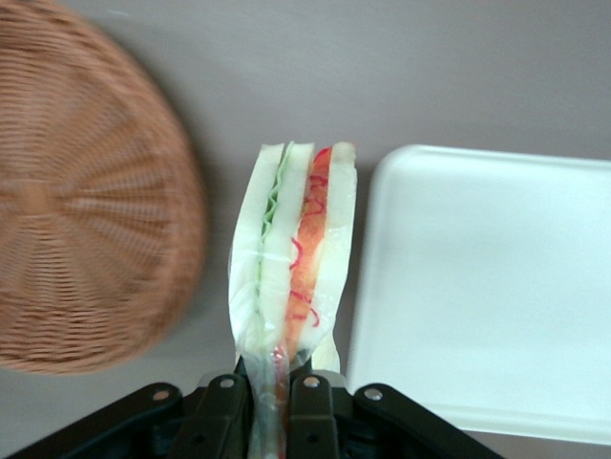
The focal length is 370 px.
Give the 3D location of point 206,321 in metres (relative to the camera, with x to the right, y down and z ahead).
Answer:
(-0.096, 0.082, 0.349)

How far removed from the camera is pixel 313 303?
128mm

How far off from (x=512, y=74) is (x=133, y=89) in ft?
0.87

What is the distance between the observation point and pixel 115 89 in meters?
0.23

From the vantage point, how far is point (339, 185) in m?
0.14

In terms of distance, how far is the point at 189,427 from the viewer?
89 mm

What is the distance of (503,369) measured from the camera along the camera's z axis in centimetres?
34.8

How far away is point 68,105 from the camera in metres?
0.28

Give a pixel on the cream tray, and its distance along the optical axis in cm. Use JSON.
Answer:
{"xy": [487, 288], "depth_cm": 32.3}

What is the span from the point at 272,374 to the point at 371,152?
0.706 feet

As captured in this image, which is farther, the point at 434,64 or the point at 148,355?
the point at 148,355

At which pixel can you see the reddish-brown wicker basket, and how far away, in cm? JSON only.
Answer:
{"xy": [77, 201], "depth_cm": 30.4}

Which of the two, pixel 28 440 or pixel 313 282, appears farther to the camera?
pixel 28 440

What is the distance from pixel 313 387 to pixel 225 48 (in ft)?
0.83

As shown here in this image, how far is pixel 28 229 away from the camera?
0.32 metres

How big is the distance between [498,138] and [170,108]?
10.14 inches

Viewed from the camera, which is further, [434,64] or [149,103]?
[434,64]

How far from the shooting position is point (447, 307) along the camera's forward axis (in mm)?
332

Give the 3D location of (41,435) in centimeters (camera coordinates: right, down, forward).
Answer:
(-29.4, 22.1, 40.7)
